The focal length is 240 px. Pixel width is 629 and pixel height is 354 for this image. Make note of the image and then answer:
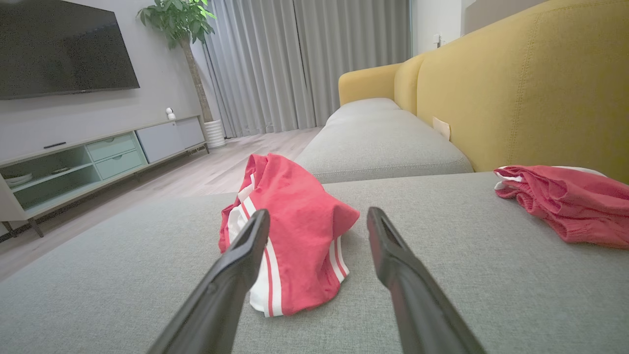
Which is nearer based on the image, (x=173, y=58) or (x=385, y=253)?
(x=385, y=253)

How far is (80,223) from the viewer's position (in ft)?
5.241

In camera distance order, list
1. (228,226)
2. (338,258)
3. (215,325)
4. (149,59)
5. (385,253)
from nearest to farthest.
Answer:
(215,325) → (385,253) → (338,258) → (228,226) → (149,59)

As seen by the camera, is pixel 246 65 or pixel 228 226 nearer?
pixel 228 226

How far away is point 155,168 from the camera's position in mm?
2817

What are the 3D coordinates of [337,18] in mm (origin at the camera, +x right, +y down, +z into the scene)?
(324, -2454, 3287)

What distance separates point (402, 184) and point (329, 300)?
29.1 cm

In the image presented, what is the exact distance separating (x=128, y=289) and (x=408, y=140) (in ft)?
2.590

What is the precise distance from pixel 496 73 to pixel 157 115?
3.331 metres

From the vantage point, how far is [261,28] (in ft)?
11.420

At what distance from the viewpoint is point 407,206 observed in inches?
13.99

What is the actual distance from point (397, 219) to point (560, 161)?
1.581ft

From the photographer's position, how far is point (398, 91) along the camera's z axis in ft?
7.072

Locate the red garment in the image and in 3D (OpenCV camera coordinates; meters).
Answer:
(300,196), at (-0.017, 0.000, 0.278)

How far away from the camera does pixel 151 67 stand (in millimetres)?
2773

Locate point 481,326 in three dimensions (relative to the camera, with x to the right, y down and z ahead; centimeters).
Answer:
(13.2, 10.3, 18.6)

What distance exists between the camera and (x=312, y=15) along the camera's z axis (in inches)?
130.61

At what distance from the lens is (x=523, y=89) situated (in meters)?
0.492
